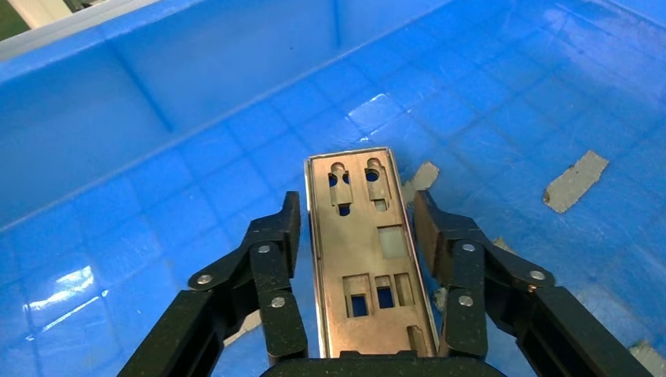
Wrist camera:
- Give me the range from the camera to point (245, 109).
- around 220 mm
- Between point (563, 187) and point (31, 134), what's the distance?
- around 269 mm
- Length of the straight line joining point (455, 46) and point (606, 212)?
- around 142 mm
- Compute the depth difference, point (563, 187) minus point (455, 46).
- around -59 mm
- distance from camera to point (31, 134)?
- around 162 mm
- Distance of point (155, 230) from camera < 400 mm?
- yes
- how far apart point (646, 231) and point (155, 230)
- around 249 mm
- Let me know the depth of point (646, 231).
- around 166 mm
